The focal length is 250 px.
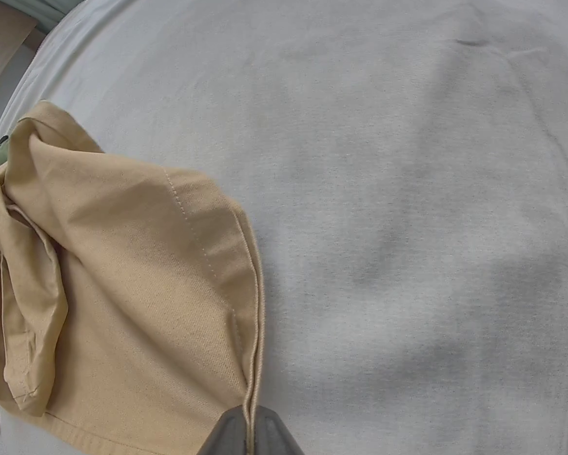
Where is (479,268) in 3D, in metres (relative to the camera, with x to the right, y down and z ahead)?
(0.080, 0.013, 0.090)

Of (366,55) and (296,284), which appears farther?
(366,55)

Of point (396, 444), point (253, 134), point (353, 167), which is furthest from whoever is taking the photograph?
point (253, 134)

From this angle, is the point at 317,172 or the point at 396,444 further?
the point at 317,172

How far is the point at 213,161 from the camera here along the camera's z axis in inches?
5.65

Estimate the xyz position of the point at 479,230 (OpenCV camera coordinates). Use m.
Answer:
(0.082, -0.002, 0.094)

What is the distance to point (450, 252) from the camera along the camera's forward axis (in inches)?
3.76

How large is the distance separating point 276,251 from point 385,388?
7.5 cm

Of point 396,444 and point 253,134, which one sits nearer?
point 396,444

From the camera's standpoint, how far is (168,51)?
201mm

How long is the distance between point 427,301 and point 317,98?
0.373 feet

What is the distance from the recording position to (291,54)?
151 mm

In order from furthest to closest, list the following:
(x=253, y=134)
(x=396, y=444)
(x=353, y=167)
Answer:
1. (x=253, y=134)
2. (x=353, y=167)
3. (x=396, y=444)

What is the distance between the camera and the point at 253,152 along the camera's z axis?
0.14 m

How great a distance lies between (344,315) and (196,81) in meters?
0.18

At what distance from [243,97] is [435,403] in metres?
0.18

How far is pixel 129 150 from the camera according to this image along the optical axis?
0.569 feet

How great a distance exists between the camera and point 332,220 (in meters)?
0.11

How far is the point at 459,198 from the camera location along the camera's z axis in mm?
100

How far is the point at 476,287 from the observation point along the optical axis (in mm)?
88

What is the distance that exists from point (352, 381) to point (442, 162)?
102mm

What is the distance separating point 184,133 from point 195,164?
2.9cm

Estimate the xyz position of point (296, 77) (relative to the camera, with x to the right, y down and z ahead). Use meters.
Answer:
(0.009, -0.089, 0.144)
